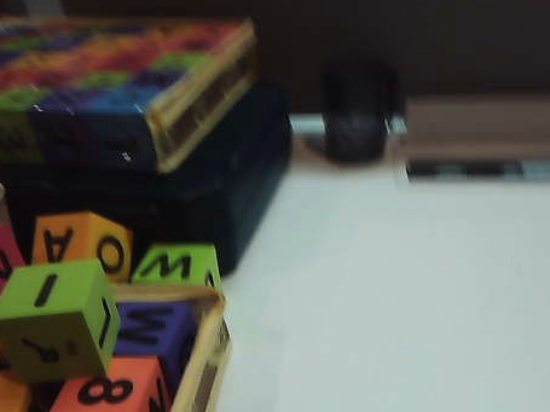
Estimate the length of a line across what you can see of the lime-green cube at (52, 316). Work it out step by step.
Physical size ≈ 6.9 cm
Opposite edges: (47, 265), (60, 379)
Size in pixels = √((60 - 47)² + (379 - 265)²) = 115 px
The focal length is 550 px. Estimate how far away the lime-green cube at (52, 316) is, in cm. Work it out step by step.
Depth = focal length · physical size / size in pixels = 550 · 6.9 / 115 = 33.0 cm
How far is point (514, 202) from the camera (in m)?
0.594
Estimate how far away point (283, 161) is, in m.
0.639
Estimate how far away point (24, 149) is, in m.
0.477
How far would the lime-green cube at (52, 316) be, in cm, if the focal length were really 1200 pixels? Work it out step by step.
Depth = focal length · physical size / size in pixels = 1200 · 6.9 / 115 = 72.0 cm
